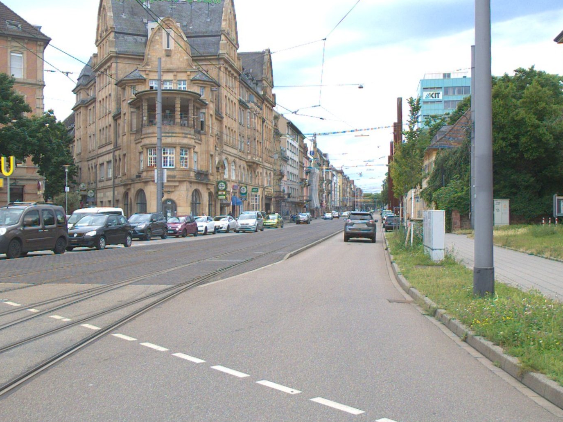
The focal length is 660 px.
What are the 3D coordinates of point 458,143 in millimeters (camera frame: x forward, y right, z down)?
(65247, 17236, -6323)

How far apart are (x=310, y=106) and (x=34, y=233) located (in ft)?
42.3

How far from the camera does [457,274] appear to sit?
1544 cm

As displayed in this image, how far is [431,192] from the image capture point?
5556 cm

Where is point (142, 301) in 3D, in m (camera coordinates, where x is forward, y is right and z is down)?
(11.17, -2.37, 1.47)

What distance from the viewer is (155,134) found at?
200 feet

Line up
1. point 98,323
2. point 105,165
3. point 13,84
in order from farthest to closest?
point 105,165 > point 13,84 > point 98,323

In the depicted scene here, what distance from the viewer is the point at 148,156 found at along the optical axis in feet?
203

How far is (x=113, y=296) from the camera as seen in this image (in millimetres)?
11708

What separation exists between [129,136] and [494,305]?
6150 centimetres

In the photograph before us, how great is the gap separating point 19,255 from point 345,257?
36.4 ft

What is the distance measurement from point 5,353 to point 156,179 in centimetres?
4556

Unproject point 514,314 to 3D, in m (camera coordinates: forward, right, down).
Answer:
(8.11, 2.80, 1.19)

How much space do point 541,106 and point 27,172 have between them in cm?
4041

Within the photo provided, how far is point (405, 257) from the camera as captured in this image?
2083 cm

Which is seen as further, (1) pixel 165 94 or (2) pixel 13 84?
(1) pixel 165 94

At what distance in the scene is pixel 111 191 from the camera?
3000 inches

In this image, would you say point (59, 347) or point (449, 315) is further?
point (449, 315)

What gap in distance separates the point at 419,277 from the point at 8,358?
9.70 metres

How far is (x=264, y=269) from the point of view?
58.4 feet

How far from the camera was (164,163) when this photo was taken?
61.2 m

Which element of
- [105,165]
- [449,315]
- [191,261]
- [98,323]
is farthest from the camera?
[105,165]

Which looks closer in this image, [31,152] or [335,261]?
[335,261]
